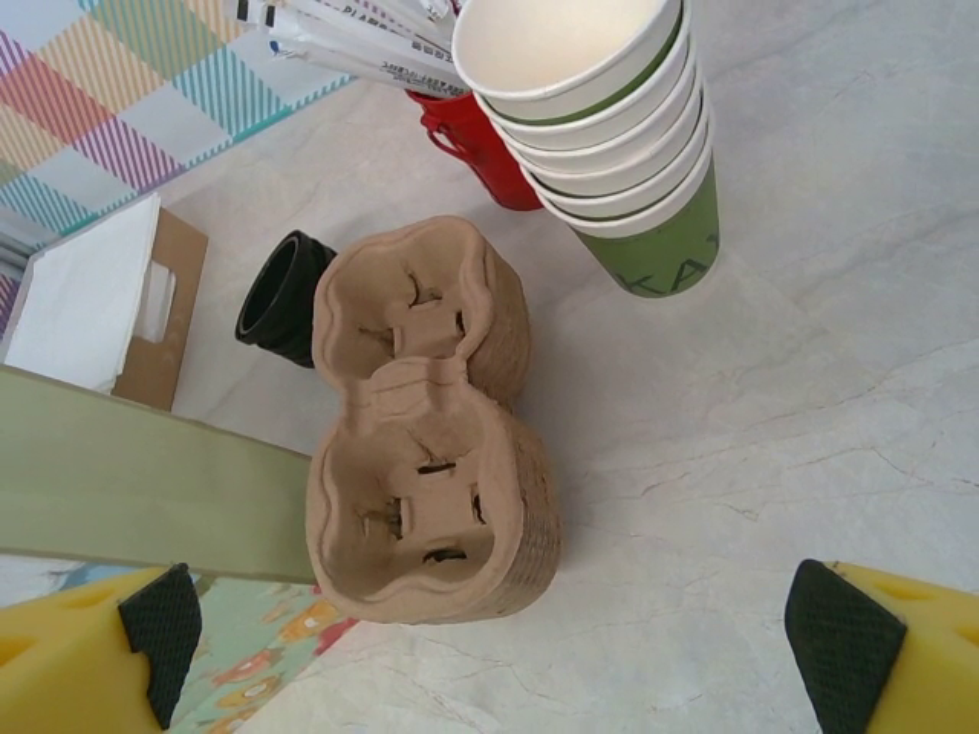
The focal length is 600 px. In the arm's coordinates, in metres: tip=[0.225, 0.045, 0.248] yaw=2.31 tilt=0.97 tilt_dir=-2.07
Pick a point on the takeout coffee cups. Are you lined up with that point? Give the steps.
Takeout coffee cups: at (635, 168)
Spot straight below the gripper: (707, 628)
Error right in the image ≈ 0.016 m (measured in the arm's xy plane; from this camera angle, the point appears left of the landing spot)
Error up in the image ≈ 0.168 m
Image right, in the arm's axes = (cos(yaw), sin(yaw)) = (cos(2.31), sin(2.31)) = (-0.674, 0.739)
Image up, in the arm's axes = (-sin(yaw), cos(yaw)) = (-0.739, -0.674)
Move = error right · image right + error up · image up = 0.016 · (-0.674, 0.739) + 0.168 · (-0.739, -0.674) = (-0.135, -0.101) m
Goal = tip + move = (0.225, 0.045) + (-0.135, -0.101) = (0.090, -0.056) m
Distance to move = √((-0.135)² + (-0.101)²) = 0.169 m
Lined up (within 0.02 m)? 0.169 ≥ 0.02, so no
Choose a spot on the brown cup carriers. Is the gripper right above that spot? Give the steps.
Brown cup carriers: at (421, 444)
Spot straight below the gripper: (707, 628)
Error right in the image ≈ -0.117 m
Error up in the image ≈ 0.089 m
Image right, in the arm's axes = (cos(yaw), sin(yaw)) = (cos(2.31), sin(2.31)) = (-0.674, 0.739)
Image up, in the arm's axes = (-sin(yaw), cos(yaw)) = (-0.739, -0.674)
Move = error right · image right + error up · image up = -0.117 · (-0.674, 0.739) + 0.089 · (-0.739, -0.674) = (0.013, -0.146) m
Goal = tip + move = (0.225, 0.045) + (0.013, -0.146) = (0.238, -0.101) m
Distance to move = √(0.013² + (-0.146)²) = 0.147 m
Lined up (within 0.02 m)? 0.147 ≥ 0.02, so no
